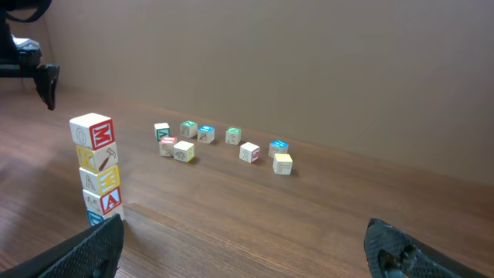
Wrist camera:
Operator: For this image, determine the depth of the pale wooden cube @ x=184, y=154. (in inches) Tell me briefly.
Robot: The pale wooden cube @ x=184, y=154 is at a depth of 19.3 in.
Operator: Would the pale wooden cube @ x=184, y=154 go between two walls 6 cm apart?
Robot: Yes.
